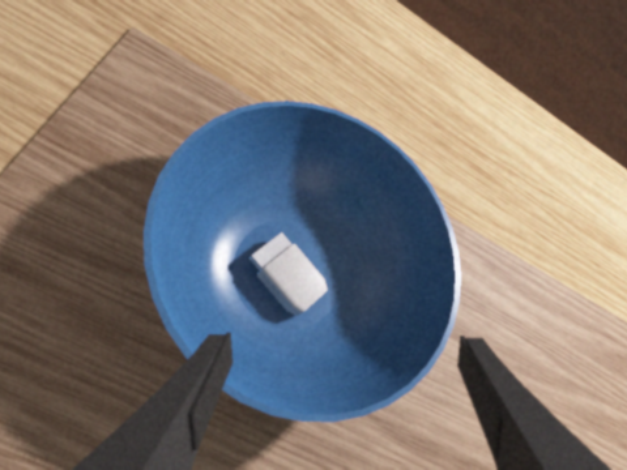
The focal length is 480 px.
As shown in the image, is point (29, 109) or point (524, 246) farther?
point (524, 246)

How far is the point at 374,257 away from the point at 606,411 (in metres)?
0.21

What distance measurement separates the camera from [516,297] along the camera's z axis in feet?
1.13

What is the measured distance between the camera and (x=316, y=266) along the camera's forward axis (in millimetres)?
292

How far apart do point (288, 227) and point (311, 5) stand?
0.19 m

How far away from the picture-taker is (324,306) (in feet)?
0.94

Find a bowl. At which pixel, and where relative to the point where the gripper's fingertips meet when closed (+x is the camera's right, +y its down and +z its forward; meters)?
(340, 229), offset (0.007, -0.039, 0.154)

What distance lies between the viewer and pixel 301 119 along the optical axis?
27.0 cm

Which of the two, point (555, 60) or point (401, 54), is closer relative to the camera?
point (401, 54)

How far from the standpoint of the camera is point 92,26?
0.30 metres

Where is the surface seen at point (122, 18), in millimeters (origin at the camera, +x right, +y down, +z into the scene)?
(-122, -138, 311)

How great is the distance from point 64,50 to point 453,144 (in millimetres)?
276

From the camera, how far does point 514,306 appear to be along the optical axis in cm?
34.1

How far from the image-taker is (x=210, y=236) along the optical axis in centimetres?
26.9

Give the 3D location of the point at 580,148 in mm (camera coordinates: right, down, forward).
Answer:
(247, -80, 435)

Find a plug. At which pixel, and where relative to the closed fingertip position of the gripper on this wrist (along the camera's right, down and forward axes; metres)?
(289,274), offset (-0.023, -0.013, 0.118)

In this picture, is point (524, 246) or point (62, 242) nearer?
point (62, 242)

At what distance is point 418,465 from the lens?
0.28 metres

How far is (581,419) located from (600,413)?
19mm
